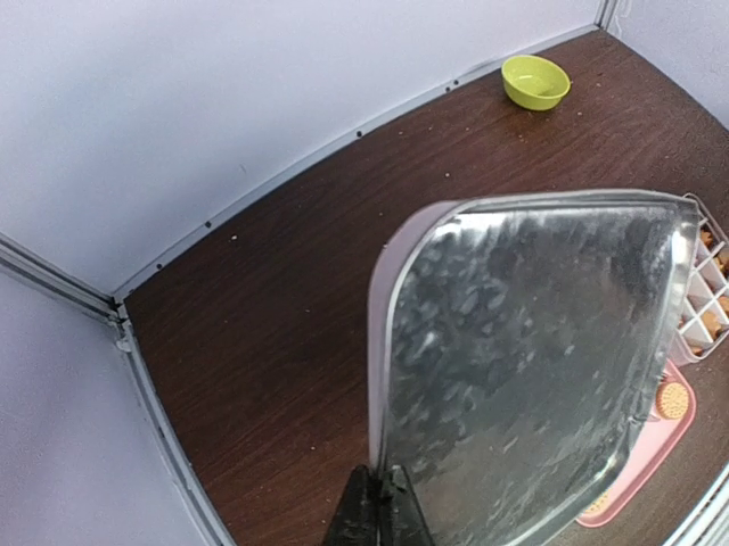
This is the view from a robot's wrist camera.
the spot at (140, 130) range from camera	36.0 centimeters
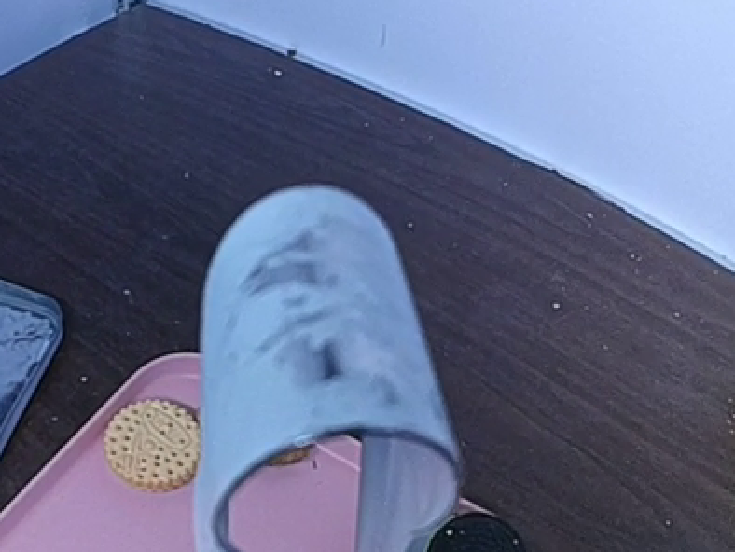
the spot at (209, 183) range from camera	42.2 centimeters
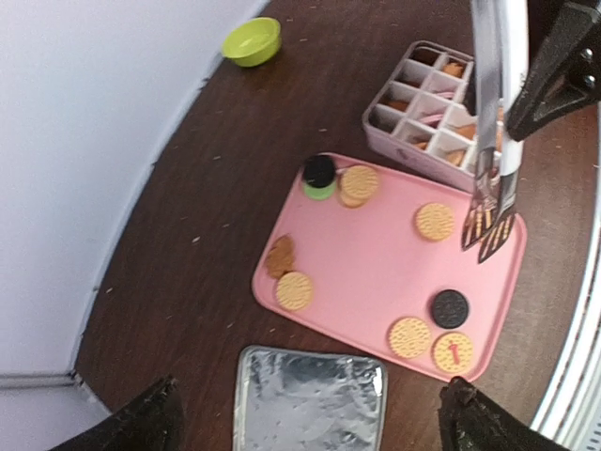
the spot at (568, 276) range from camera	30.3 centimeters
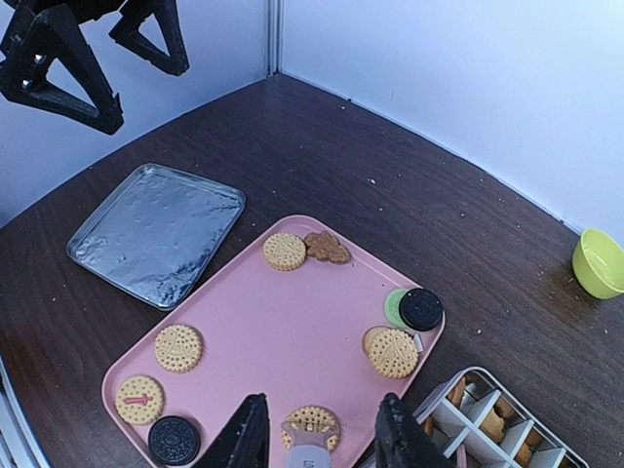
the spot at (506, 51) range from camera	39.7 centimeters
